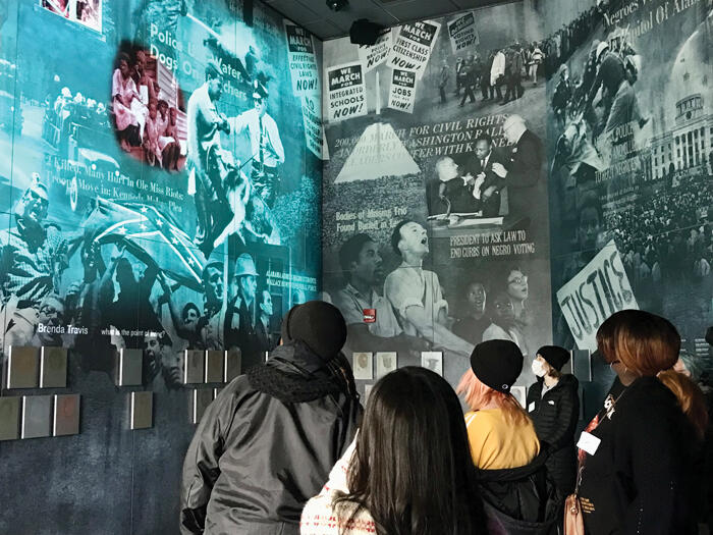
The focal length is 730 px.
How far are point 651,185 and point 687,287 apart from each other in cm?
97

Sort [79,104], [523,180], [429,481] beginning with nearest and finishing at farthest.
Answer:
[429,481] → [79,104] → [523,180]

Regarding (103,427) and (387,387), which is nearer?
(387,387)

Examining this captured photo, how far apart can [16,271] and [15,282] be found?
82 mm

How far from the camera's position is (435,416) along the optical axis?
1516 mm

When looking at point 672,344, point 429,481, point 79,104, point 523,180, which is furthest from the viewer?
point 523,180

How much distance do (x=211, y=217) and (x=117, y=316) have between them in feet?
5.11

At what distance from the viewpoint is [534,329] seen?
7.73 m

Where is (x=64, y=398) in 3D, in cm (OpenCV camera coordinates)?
(-223, 100, 558)

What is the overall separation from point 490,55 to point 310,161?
246cm

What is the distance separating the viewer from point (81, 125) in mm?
5953

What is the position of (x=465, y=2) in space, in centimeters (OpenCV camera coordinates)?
(125, -303, 836)

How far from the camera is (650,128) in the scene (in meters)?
6.26

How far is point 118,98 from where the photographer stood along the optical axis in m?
6.32

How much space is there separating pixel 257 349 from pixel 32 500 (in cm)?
293

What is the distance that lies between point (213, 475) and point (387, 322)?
230 inches

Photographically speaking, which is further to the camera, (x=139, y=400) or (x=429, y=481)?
(x=139, y=400)

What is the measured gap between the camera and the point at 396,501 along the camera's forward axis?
4.87ft

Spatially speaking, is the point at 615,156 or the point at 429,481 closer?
the point at 429,481

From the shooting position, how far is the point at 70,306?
5734mm

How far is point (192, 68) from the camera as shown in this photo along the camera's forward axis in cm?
718

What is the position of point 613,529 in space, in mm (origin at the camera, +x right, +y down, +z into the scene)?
(1018, 1036, 2895)

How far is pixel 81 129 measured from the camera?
19.5 ft
